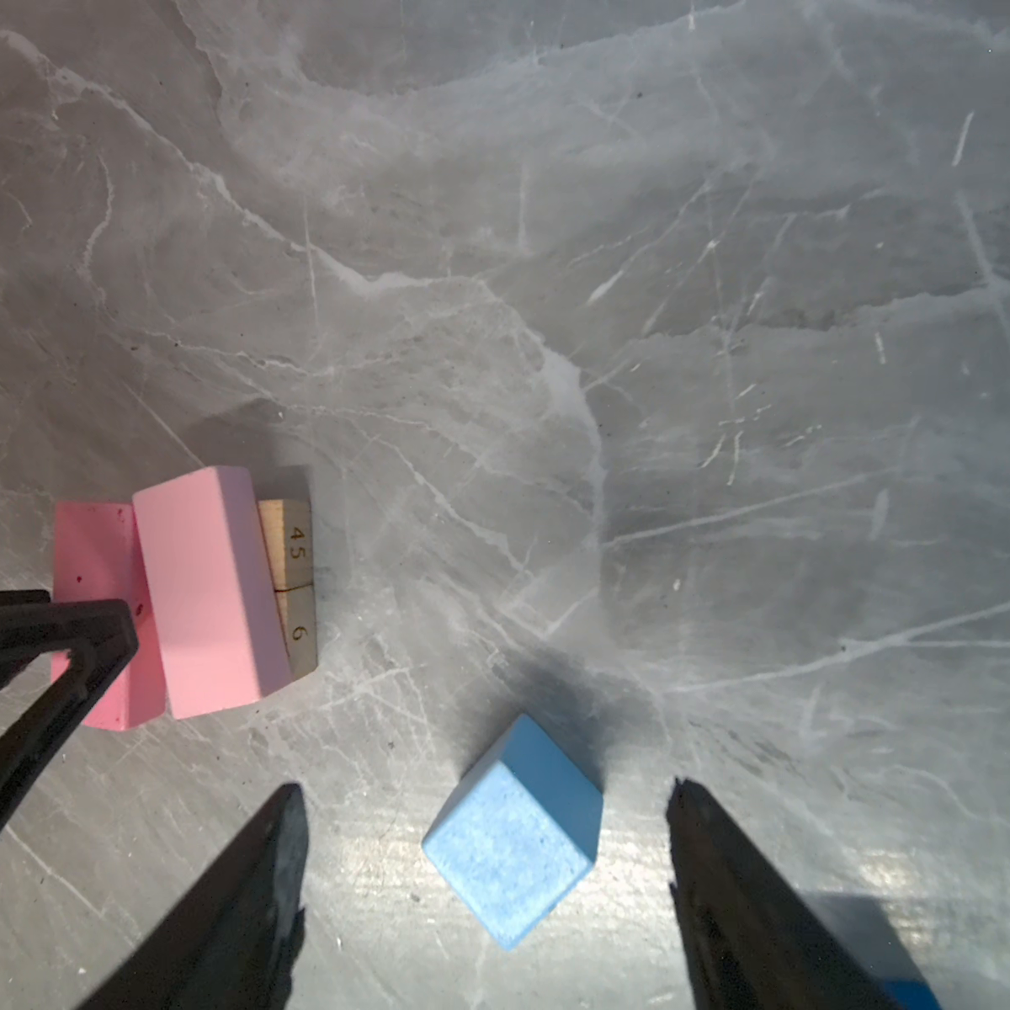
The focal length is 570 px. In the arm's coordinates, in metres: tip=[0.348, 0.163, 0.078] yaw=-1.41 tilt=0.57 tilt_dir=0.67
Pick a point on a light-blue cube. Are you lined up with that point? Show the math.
Light-blue cube: at (510, 843)
Going straight down, the gripper lands at: (553, 691)
Error right in the image ≈ -0.005 m
Error up in the image ≈ -0.024 m
Image right, in the arm's axes = (cos(yaw), sin(yaw)) = (cos(-1.41), sin(-1.41)) = (0.160, -0.987)
Image up, in the arm's axes = (-sin(yaw), cos(yaw)) = (0.987, 0.160)
Move = error right × image right + error up × image up = -0.005 × (0.160, -0.987) + (-0.024) × (0.987, 0.160) = (-0.024, 0.001) m
Target = tip + move = (0.348, 0.163) + (-0.024, 0.001) = (0.324, 0.164) m
Distance to move = √((-0.024)² + 0.001²) = 0.024 m
Lined up (within 0.02 m)? 0.024 ≥ 0.02, so no
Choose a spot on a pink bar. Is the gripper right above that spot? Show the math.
Pink bar: at (224, 650)
Going straight down, the gripper lands at: (553, 691)
Error right in the image ≈ -0.083 m
Error up in the image ≈ 0.012 m
Image right, in the arm's axes = (cos(yaw), sin(yaw)) = (cos(-1.41), sin(-1.41)) = (0.160, -0.987)
Image up, in the arm's axes = (-sin(yaw), cos(yaw)) = (0.987, 0.160)
Move = error right × image right + error up × image up = -0.083 × (0.160, -0.987) + 0.012 × (0.987, 0.160) = (-0.001, 0.084) m
Target = tip + move = (0.348, 0.163) + (-0.001, 0.084) = (0.347, 0.247) m
Distance to move = √((-0.001)² + 0.084²) = 0.084 m
Lined up (within 0.02 m)? 0.084 ≥ 0.02, so no
